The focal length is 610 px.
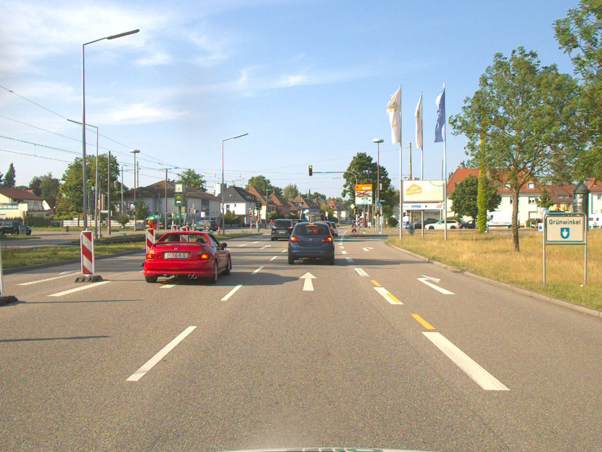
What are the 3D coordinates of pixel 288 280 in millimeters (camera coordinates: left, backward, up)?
(311, -15699, -1339)

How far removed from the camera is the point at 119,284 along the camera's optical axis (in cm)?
1418

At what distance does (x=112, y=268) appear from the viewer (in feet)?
62.3

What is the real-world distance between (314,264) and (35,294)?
10.7 m

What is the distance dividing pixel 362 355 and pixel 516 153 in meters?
23.3

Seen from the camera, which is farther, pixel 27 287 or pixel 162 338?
pixel 27 287

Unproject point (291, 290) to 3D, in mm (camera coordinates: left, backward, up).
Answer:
(218, -13505, -1358)

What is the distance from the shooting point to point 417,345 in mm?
7601

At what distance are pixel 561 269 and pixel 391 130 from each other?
2820 centimetres

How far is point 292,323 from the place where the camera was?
907 cm

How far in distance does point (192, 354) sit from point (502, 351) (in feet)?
12.1

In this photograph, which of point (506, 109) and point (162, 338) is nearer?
point (162, 338)

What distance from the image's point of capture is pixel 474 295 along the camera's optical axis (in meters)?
13.1

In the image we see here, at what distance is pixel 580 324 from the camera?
9.52 m

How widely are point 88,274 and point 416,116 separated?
36.9 metres

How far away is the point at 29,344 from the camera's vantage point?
7.21m

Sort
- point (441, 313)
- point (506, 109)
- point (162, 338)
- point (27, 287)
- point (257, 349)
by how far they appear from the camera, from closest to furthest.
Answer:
1. point (257, 349)
2. point (162, 338)
3. point (441, 313)
4. point (27, 287)
5. point (506, 109)

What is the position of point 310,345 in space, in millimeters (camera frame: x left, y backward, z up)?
(-118, -7491, -1405)

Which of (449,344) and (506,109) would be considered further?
(506,109)

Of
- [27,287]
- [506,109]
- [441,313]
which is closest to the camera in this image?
[441,313]

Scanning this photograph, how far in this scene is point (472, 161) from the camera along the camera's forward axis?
2907cm

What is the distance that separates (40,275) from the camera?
16177mm

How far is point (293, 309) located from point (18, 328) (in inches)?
172
